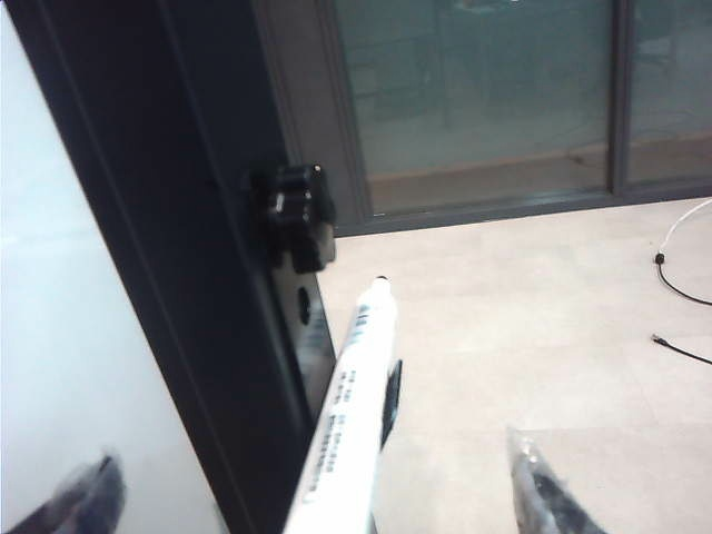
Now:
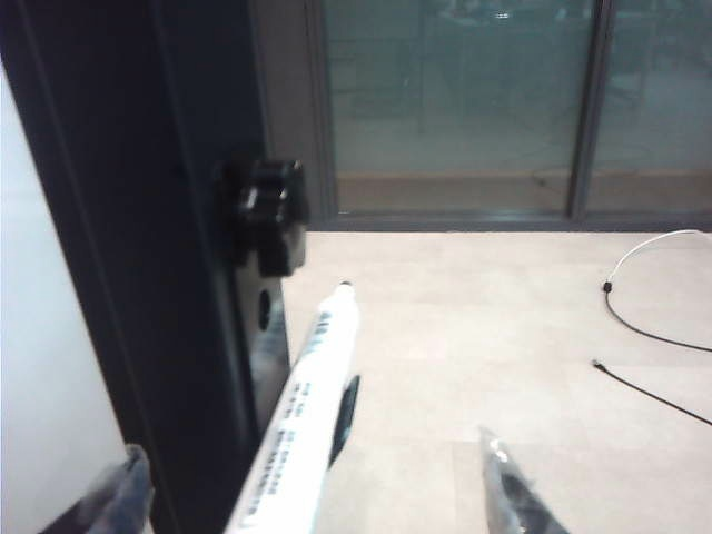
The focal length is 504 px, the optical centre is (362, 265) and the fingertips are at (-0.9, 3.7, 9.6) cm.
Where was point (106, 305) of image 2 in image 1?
[162, 316]
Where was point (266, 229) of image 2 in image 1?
[295, 229]
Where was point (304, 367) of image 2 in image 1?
[348, 357]
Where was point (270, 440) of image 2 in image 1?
[324, 425]
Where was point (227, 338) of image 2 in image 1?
[272, 334]
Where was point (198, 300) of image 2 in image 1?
[242, 301]
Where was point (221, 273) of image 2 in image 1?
[260, 273]
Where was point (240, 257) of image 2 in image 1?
[276, 259]
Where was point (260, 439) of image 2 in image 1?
[315, 426]
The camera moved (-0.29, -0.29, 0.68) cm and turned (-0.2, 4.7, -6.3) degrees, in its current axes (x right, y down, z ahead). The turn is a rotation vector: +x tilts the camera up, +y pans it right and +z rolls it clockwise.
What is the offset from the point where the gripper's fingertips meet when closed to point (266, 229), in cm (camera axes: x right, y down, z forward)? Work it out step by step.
Same point in image 1: (295, 229)
Lens distortion: small
Without the rotation = (295, 229) rotated by (0.2, -4.7, 6.3) degrees = (257, 217)
Parallax in y = 217 - 229 = -12 px
Pixels from centre = 217 - 265 = -48 px
Depth = (focal length × move down - pixels from centre × move ahead) / parallax = (504 × (-0.29) - (-48) × 0.68) / (-12) = (-146.16 - (-32.64)) / (-12) = -113.52 / (-12) = 9.5 cm
Right of the camera = (x - centre x) × depth / focal length = (266 - 362) × 9.5 / 504 = -1.8 cm
Down from the camera = (y - centre y) × depth / focal length = (229 - 265) × 9.5 / 504 = -0.7 cm
From the fingertips = (right, down, depth) - fingertips = (-1.8, -0.7, 9.5) - (-0.9, 3.7, 9.6) = (-0.9, -4.4, -0.1) cm
Between the fingers? no
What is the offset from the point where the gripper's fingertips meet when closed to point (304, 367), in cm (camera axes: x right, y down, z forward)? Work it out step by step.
Same point in image 1: (348, 357)
Lens distortion: small
Without the rotation = (348, 357) rotated by (0.2, -4.7, 6.3) degrees = (297, 351)
Parallax in y = 351 - 367 = -16 px
Pixels from centre = 351 - 265 = 86 px
Depth = (focal length × move down - pixels from centre × move ahead) / parallax = (504 × (-0.29) - 86 × 0.68) / (-16) = (-146.16 - 58.48) / (-16) = -204.64 / (-16) = 12.8 cm
Right of the camera = (x - centre x) × depth / focal length = (304 - 362) × 12.8 / 504 = -1.5 cm
Down from the camera = (y - centre y) × depth / focal length = (367 - 265) × 12.8 / 504 = 2.6 cm
From the fingertips = (right, down, depth) - fingertips = (-1.5, 2.6, 12.8) - (-0.9, 3.7, 9.6) = (-0.6, -1.1, 3.2) cm
Between the fingers? no
